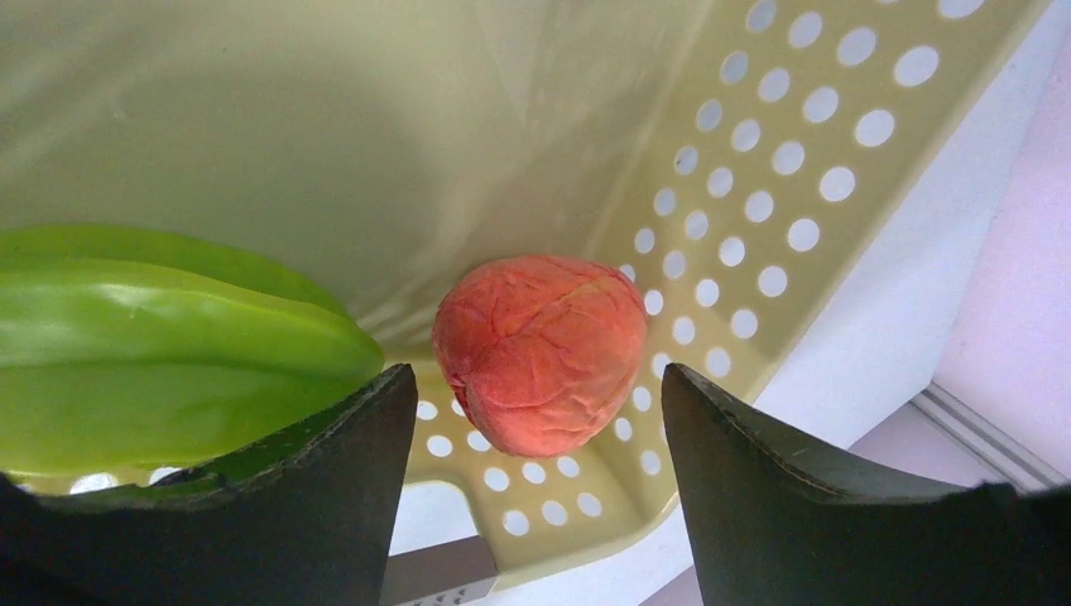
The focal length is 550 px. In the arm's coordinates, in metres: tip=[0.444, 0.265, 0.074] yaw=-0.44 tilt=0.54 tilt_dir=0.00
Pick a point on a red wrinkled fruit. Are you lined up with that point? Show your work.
Red wrinkled fruit: pixel (541, 321)
Where the gripper would land: (538, 367)
Error right in the image ~ 0.006 m
Error up in the image ~ 0.008 m
Image right, in the arm's axes = (cos(yaw), sin(yaw)) = (cos(-0.44), sin(-0.44)) = (0.905, -0.426)
Image up, in the arm's axes = (-sin(yaw), cos(yaw)) = (0.426, 0.905)
Move = error right * image right + error up * image up = 0.006 * (0.905, -0.426) + 0.008 * (0.426, 0.905) = (0.009, 0.005) m
Goal = tip + move = (0.444, 0.265) + (0.009, 0.005) = (0.453, 0.270) m
Distance to move = sqrt(0.009**2 + 0.005**2) = 0.010 m
Lined up (within 0.02 m)? 0.010 < 0.02, so yes
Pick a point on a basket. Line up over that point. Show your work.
Basket: pixel (690, 142)
Where the gripper would land: (538, 367)
Error right in the image ~ 0.072 m
Error up in the image ~ 0.039 m
Image right, in the arm's axes = (cos(yaw), sin(yaw)) = (cos(-0.44), sin(-0.44)) = (0.905, -0.426)
Image up, in the arm's axes = (-sin(yaw), cos(yaw)) = (0.426, 0.905)
Move = error right * image right + error up * image up = 0.072 * (0.905, -0.426) + 0.039 * (0.426, 0.905) = (0.082, 0.005) m
Goal = tip + move = (0.444, 0.265) + (0.082, 0.005) = (0.526, 0.270) m
Distance to move = sqrt(0.082**2 + 0.005**2) = 0.082 m
Lined up before the move (within 0.02 m)? 0.082 >= 0.02, so no
